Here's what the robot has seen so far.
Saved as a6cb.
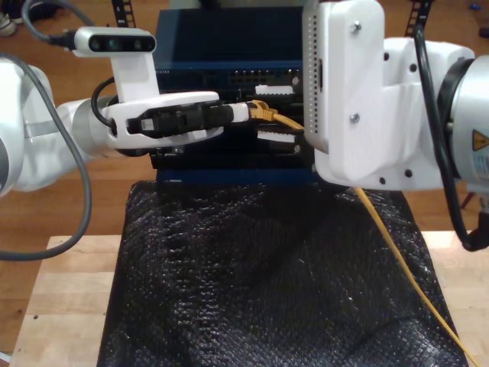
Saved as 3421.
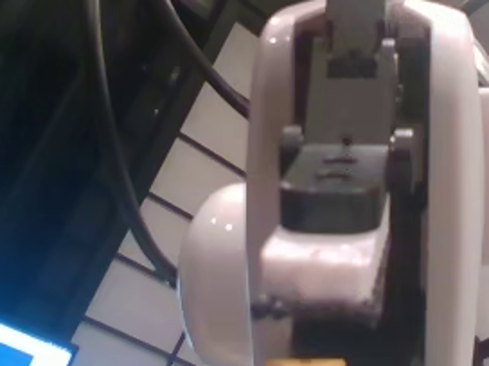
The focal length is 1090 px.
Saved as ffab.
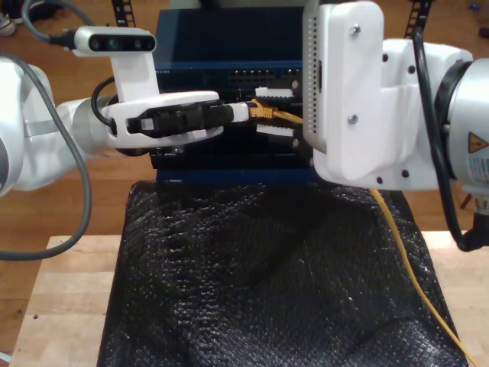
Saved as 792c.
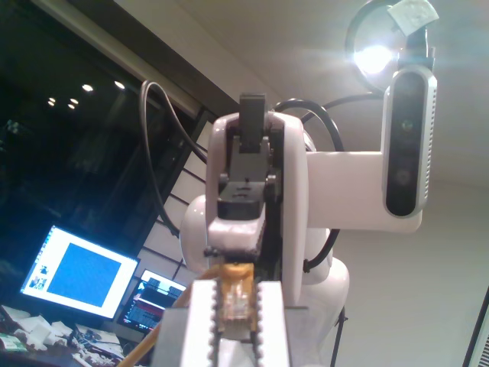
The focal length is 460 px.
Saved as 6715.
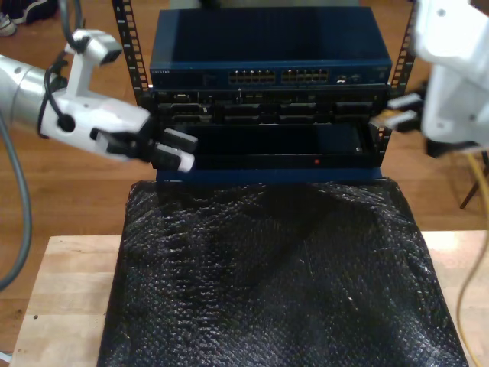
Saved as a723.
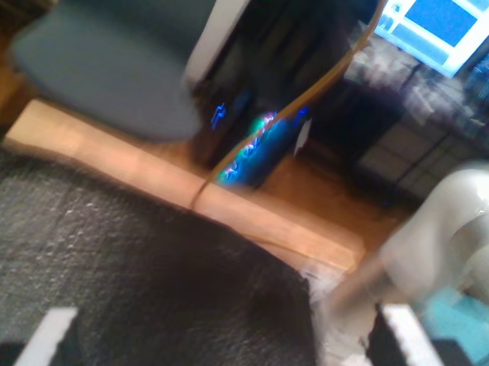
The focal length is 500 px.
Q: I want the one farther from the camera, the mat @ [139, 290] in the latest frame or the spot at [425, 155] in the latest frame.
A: spot at [425, 155] in the latest frame
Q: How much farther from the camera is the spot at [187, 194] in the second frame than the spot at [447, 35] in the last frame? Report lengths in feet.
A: 3.1
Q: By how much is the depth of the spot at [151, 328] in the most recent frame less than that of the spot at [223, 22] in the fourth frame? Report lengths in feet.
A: 6.2
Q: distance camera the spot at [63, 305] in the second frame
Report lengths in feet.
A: 9.2
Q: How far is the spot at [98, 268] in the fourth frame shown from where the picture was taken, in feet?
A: 6.9
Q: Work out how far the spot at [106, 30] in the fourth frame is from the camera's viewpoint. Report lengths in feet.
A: 8.2
